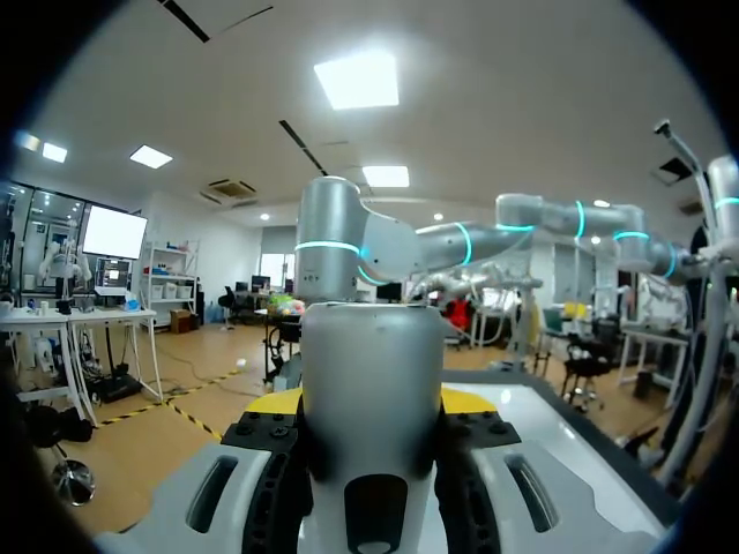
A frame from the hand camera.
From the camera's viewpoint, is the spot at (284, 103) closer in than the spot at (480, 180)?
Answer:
Yep
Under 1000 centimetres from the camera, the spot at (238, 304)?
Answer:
Yep
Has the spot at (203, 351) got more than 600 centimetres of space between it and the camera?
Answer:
Nope
